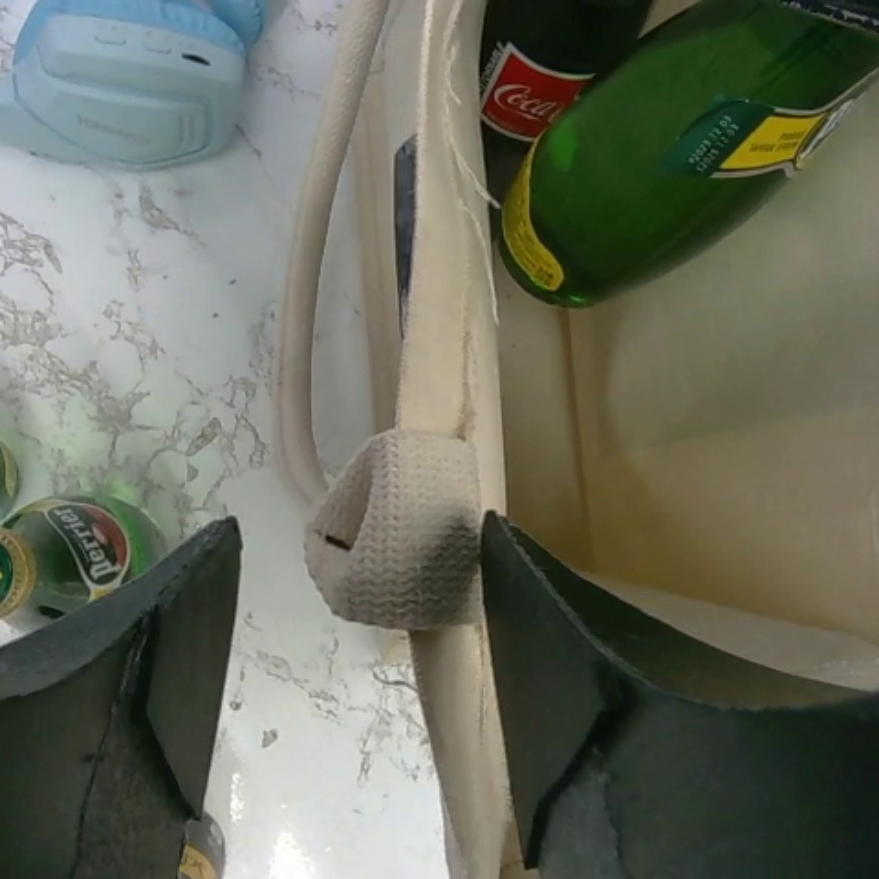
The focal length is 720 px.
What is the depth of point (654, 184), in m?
0.216
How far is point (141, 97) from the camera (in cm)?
35.4
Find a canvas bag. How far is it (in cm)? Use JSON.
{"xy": [711, 438], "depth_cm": 26.9}
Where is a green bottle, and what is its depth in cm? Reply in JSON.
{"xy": [724, 101], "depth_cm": 18.8}
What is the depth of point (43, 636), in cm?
8.7
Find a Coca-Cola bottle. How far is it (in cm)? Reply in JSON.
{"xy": [544, 46], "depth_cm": 26.6}
